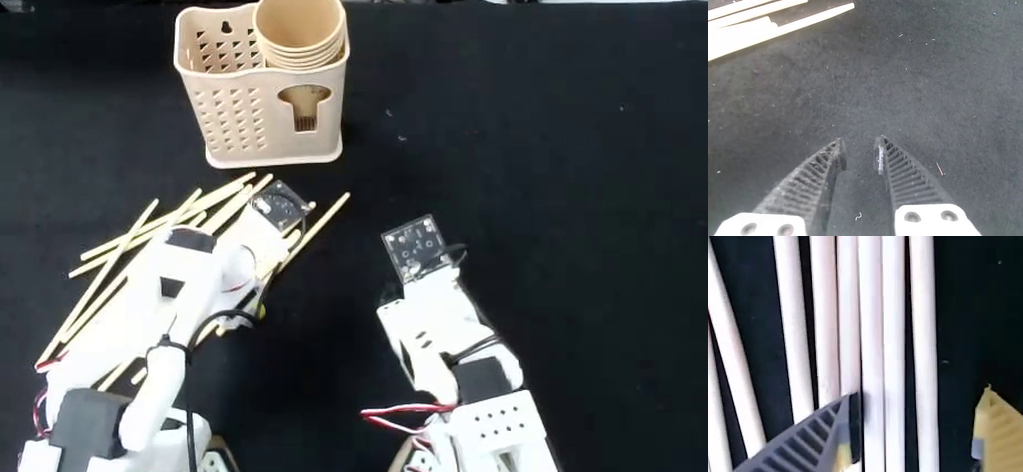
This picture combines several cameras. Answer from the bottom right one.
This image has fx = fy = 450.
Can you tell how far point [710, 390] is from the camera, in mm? 126 mm.
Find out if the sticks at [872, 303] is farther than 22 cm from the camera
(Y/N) N.
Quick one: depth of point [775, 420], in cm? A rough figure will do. 13 cm.
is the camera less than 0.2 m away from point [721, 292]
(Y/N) Y.
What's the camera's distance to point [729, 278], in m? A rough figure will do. 0.12 m.
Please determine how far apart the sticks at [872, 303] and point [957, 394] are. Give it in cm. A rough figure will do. 3 cm.
